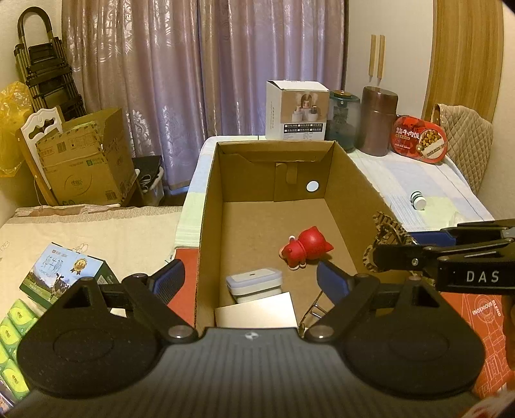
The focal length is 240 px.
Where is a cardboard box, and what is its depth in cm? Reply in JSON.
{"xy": [290, 100], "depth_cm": 53.4}
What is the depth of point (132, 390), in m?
0.035
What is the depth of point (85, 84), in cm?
124.2
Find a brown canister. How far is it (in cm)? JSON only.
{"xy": [378, 102], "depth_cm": 56.1}
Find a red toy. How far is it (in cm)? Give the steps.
Position in the image: (312, 246)
Edge pixels: (285, 259), (322, 235)
Span in the image = √((322 - 285)² + (259 - 235)²) = 44 px
Physical span ≈ 6.6 cm
Depth = focal length × physical span / span in the image = 240 × 6.6 / 44 = 36.0 cm
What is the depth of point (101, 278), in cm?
51.6
